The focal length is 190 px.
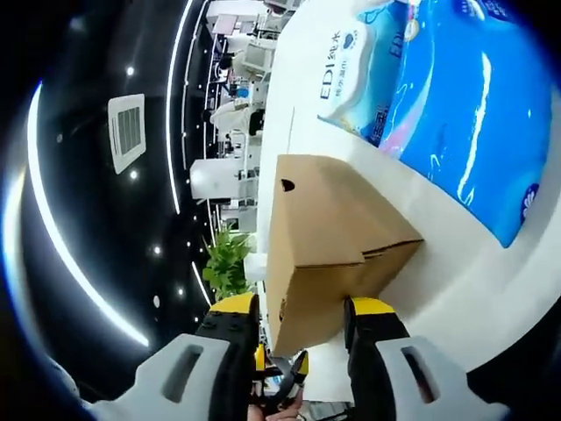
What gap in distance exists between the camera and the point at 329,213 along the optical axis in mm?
129

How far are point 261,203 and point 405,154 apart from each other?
1005 millimetres

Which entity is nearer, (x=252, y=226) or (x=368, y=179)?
(x=368, y=179)

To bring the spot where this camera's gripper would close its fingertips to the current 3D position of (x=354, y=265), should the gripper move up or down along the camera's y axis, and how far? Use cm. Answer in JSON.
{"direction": "up", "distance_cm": 2.7}

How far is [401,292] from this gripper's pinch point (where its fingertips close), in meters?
0.095

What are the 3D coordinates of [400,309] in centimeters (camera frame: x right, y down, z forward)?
(10.4, 9.4, 14.4)

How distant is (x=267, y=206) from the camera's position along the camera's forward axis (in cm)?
85.2

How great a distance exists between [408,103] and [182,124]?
5044mm

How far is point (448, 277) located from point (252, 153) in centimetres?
327.6

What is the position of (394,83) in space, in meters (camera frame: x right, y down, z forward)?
(0.070, -0.092, 0.092)

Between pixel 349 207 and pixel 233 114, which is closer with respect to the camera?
pixel 349 207

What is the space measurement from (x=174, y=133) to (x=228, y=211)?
2763 mm

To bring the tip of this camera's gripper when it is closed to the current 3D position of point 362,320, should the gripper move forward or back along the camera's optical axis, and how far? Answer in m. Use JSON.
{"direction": "back", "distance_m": 0.052}

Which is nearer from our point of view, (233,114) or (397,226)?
(397,226)

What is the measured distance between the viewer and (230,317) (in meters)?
0.078

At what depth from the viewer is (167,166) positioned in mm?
3222

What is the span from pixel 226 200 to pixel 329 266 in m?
5.636

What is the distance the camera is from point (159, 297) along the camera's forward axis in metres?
2.656

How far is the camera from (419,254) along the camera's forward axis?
0.129 meters

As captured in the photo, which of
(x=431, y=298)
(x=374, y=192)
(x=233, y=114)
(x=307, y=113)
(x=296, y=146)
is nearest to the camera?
(x=431, y=298)

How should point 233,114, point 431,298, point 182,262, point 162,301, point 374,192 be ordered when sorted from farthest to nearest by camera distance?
point 182,262, point 162,301, point 233,114, point 374,192, point 431,298

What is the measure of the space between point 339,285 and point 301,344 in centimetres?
18.0

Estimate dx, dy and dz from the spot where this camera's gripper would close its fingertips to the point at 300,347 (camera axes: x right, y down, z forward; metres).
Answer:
(-0.003, 0.155, 0.109)

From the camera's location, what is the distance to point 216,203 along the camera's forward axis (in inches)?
205.26

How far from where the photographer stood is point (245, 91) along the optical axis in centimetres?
258.5

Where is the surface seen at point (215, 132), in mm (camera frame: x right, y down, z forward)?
(-2394, -2442, 4807)

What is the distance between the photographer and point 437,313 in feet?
0.331
